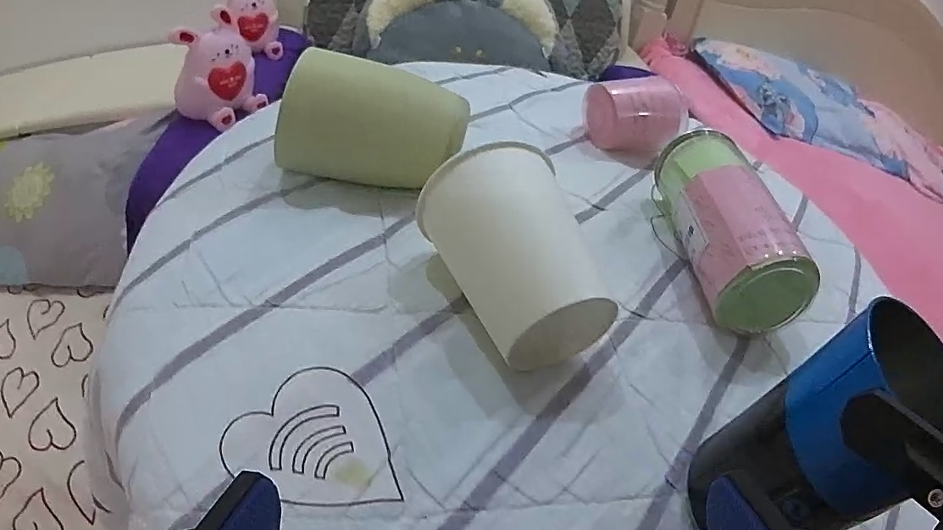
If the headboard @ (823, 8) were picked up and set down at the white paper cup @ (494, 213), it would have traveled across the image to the left.
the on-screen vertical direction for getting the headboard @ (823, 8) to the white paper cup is down
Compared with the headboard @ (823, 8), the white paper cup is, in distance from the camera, closer.
